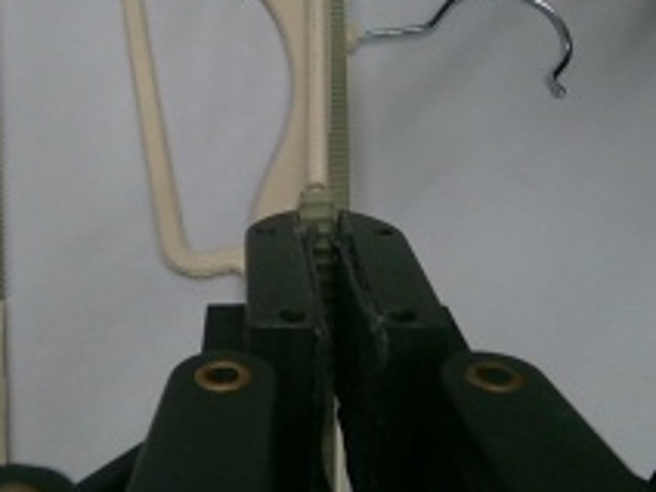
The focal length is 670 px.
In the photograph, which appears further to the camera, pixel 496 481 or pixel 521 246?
pixel 521 246

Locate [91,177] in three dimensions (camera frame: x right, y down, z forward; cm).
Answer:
(-7.3, -2.1, 19.8)

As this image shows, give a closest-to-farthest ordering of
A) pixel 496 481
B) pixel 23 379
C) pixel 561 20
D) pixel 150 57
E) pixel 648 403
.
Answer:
pixel 496 481 → pixel 23 379 → pixel 648 403 → pixel 150 57 → pixel 561 20

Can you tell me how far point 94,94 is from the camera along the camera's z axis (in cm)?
21.1

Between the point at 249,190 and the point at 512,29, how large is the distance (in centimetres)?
11.6

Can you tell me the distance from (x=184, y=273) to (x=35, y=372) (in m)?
0.048

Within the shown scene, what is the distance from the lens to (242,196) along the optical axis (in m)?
0.203

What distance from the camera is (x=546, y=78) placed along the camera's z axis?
23.9 cm

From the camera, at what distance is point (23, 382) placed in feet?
0.559

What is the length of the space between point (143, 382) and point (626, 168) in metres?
0.166

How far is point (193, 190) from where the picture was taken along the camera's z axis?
7.93 inches

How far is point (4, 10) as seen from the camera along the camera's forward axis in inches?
8.65

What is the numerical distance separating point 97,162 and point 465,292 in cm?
11.7

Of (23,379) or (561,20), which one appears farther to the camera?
(561,20)

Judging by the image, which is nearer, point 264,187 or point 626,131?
point 264,187

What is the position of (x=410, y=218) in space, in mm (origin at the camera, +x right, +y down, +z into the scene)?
(24, -9, 209)

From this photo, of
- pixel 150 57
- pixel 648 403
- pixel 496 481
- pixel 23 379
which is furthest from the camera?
pixel 150 57

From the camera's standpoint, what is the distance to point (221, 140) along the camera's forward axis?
0.690ft

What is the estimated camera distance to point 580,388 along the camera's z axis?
19.4 centimetres

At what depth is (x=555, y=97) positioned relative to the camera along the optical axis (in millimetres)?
236

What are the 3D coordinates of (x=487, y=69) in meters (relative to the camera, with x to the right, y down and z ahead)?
(0.054, -0.061, 0.238)

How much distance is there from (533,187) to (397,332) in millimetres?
157

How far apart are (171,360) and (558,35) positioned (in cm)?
17.8
